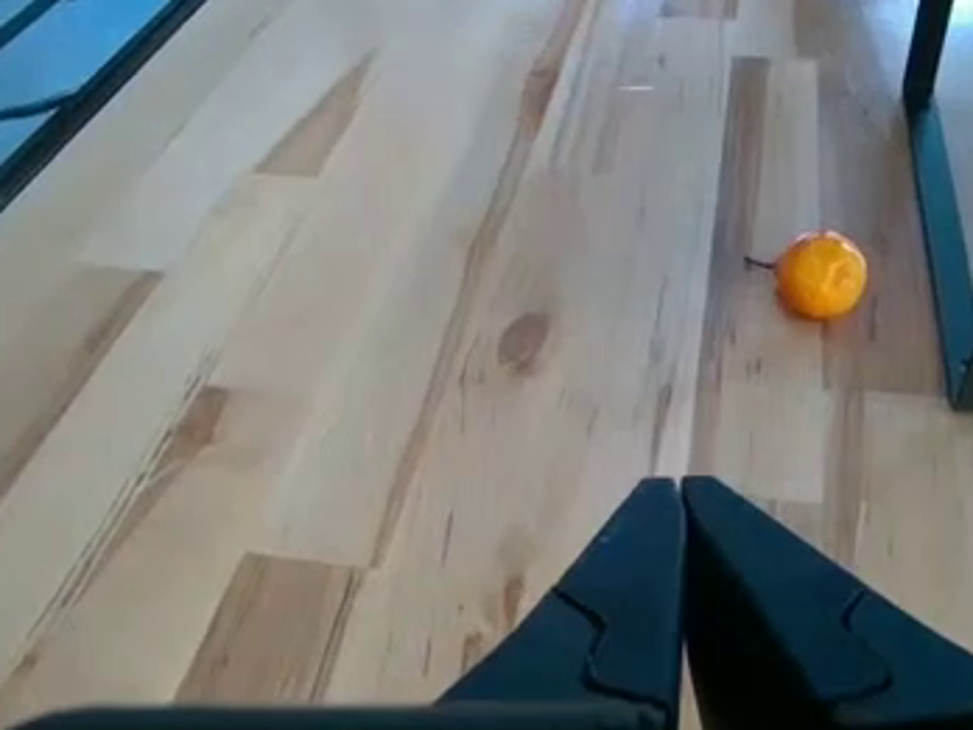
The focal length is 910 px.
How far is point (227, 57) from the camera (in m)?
0.49
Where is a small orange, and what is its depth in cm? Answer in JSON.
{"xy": [817, 278], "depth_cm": 32.8}
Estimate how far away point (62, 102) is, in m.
0.46
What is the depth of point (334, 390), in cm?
32.3
